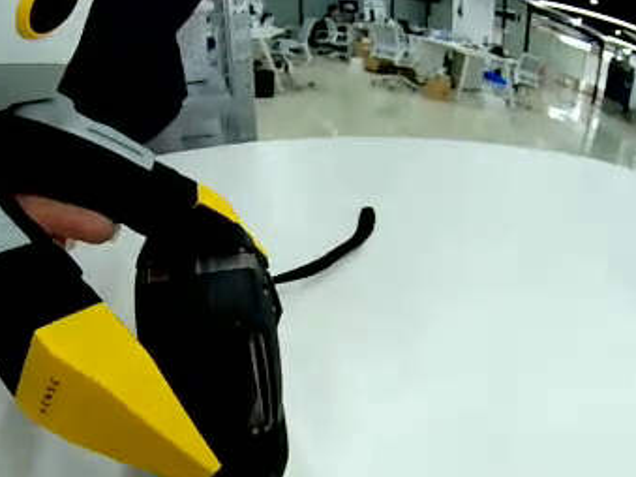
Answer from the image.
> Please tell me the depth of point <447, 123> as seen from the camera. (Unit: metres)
3.075 m.
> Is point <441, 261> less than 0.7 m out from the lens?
Yes.
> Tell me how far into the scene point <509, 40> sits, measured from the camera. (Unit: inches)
174.3 in.
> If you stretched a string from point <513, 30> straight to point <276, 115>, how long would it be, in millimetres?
3769 mm.
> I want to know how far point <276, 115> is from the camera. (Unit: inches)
116.2 in.
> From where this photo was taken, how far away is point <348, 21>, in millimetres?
4803 mm.
